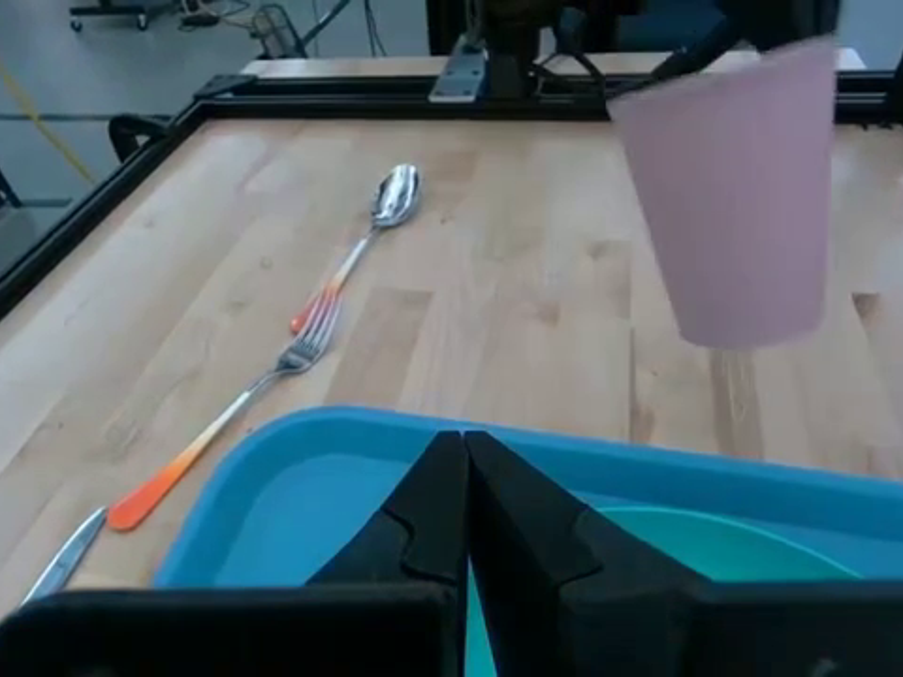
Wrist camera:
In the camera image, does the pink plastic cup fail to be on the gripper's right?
no

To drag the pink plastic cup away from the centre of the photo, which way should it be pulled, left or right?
right

